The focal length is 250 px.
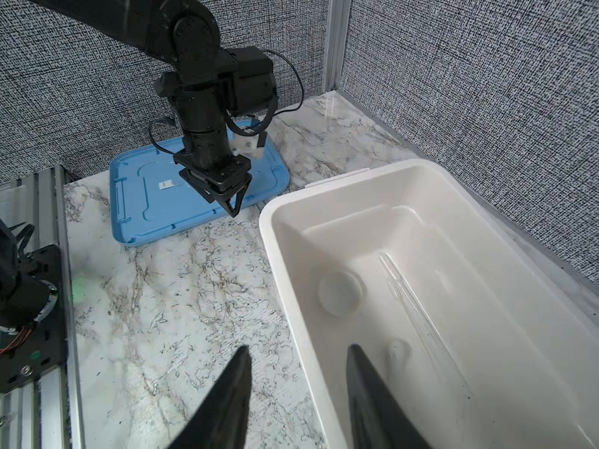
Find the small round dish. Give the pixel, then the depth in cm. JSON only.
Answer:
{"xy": [340, 292], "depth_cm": 40.1}

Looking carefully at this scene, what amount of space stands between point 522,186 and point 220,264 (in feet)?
1.877

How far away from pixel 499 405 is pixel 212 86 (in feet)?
1.600

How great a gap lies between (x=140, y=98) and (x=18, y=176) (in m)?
0.290

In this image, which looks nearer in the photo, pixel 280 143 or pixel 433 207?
pixel 433 207

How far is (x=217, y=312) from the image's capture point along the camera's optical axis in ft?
1.249

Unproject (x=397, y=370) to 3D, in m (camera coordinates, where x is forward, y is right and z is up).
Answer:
(0.343, 0.130, -0.183)

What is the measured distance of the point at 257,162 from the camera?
1.805ft

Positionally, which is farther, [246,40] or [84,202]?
[246,40]

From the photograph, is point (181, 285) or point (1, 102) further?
point (1, 102)

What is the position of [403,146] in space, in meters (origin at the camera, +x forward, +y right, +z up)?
(0.600, 0.249, 0.176)

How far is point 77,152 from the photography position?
55.2 centimetres

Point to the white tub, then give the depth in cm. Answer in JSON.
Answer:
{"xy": [379, 171], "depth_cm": 30.4}

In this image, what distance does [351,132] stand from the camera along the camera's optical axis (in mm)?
625

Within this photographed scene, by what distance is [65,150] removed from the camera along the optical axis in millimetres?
537

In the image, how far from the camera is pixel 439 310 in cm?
36.3

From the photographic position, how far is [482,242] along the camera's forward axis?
0.270 meters

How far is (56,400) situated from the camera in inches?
12.59

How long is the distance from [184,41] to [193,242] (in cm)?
29.9
